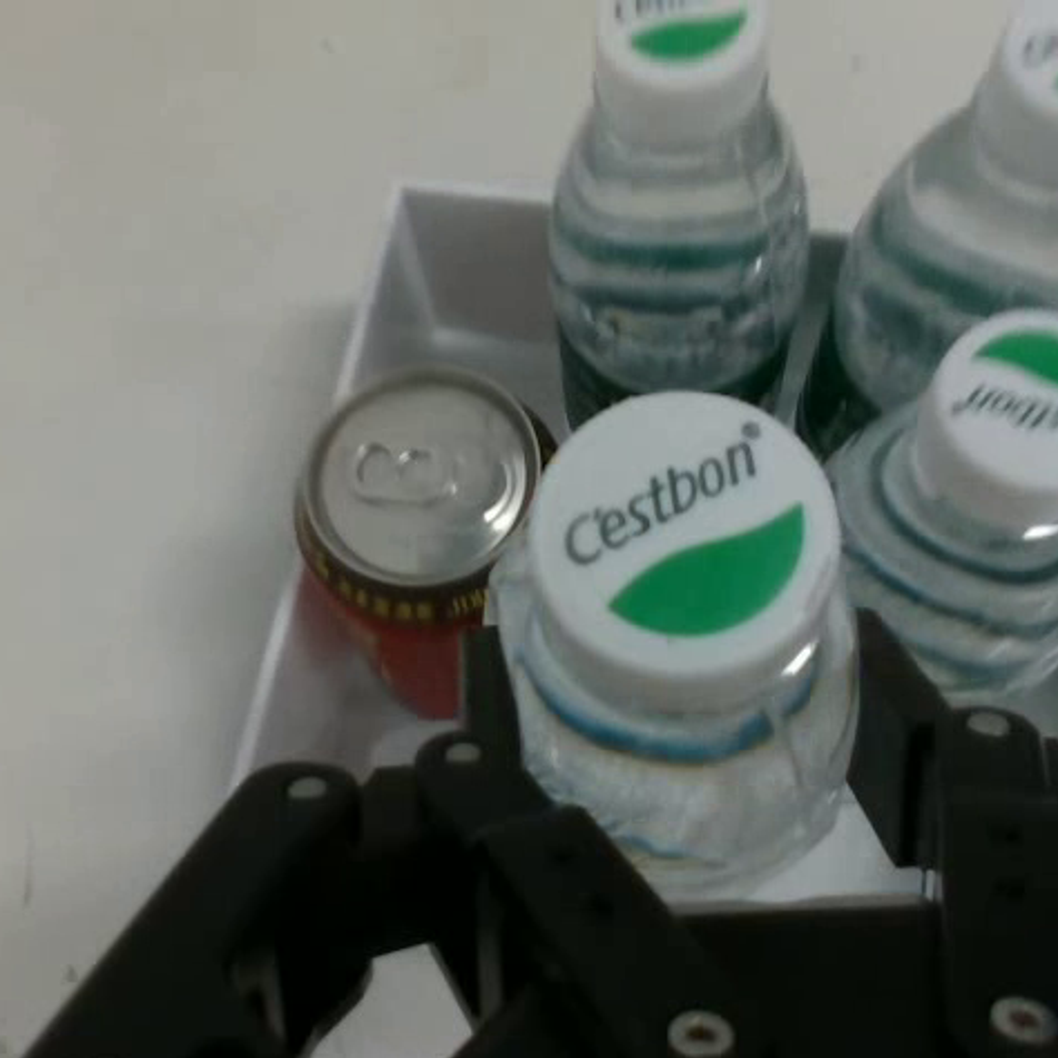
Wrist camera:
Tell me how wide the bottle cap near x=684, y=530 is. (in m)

Somewhere near 0.035 m.

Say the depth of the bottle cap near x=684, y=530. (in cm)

15.5 cm.

